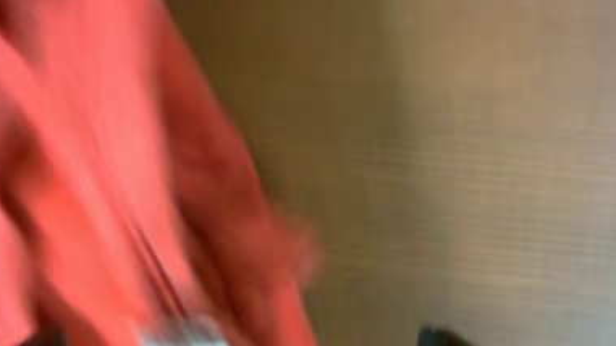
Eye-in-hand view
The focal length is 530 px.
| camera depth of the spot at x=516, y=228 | 0.158 m |
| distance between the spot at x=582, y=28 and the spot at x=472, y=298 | 0.082 m |
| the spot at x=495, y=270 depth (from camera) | 0.162 m |
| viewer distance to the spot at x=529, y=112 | 0.148 m |
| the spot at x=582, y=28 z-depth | 0.141 m |
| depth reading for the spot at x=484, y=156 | 0.153 m |
